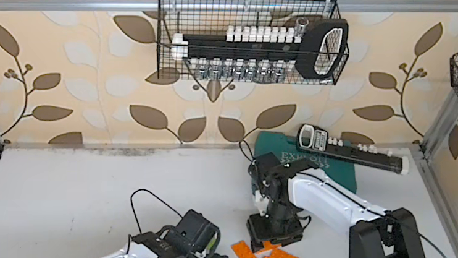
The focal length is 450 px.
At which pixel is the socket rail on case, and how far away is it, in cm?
(310, 137), 116.1 cm
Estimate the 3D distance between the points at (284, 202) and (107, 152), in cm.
57.6
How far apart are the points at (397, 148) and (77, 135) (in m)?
0.865
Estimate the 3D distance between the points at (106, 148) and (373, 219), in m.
0.784
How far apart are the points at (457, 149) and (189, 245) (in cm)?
84.2
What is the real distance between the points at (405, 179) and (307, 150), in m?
0.247
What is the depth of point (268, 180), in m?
0.814
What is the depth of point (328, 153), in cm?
112.9
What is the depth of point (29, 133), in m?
1.245
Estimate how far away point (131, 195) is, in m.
0.798
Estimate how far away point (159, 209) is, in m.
0.834
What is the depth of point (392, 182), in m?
1.110
